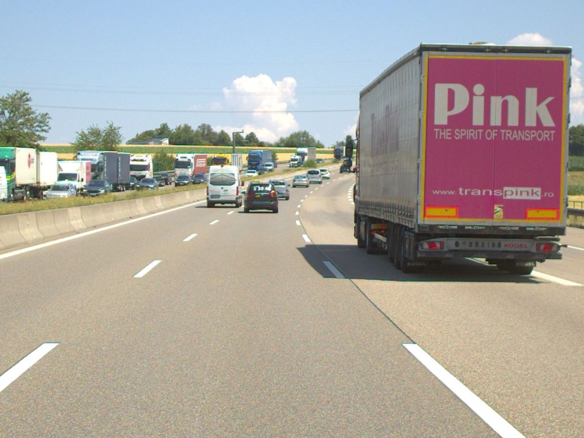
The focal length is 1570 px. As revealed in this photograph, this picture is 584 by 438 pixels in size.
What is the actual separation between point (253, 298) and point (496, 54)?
20.7 ft

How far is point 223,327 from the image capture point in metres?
17.8

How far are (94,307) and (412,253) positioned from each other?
11.3 meters

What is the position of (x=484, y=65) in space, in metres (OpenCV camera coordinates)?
(3.11, -2.47, 25.56)

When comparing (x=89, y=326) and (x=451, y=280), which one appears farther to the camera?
(x=451, y=280)

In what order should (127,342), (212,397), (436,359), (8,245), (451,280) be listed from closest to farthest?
(212,397)
(436,359)
(127,342)
(451,280)
(8,245)

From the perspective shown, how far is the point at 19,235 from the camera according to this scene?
39855mm

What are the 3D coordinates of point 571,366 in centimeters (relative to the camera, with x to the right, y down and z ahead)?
(251, 132, 1420)

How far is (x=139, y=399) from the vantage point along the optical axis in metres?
11.6

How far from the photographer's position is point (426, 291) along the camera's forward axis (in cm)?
2434

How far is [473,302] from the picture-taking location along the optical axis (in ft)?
72.7

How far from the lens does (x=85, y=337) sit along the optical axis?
53.7 feet

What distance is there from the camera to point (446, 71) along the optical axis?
2558cm

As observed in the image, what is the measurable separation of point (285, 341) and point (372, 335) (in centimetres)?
122

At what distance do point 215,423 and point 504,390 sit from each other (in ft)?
9.63

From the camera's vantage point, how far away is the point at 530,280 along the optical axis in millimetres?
27327

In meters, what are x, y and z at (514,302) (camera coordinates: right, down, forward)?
(3.14, 1.17, 22.28)

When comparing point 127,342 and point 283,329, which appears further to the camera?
point 283,329

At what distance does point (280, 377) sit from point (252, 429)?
286 centimetres

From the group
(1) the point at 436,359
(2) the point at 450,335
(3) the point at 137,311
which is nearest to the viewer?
(1) the point at 436,359

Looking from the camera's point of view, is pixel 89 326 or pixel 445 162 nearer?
pixel 89 326

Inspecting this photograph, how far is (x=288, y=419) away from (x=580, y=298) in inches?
525

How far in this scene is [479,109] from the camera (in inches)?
1012
